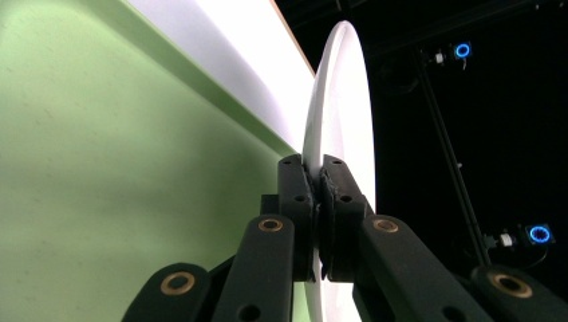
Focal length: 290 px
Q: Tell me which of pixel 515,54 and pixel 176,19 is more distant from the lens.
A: Pixel 515,54 is farther.
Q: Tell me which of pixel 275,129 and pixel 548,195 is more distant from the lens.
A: Pixel 548,195 is farther.
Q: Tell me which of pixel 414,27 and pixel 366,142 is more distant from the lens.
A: Pixel 414,27 is farther.
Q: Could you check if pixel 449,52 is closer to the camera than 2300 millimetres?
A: yes
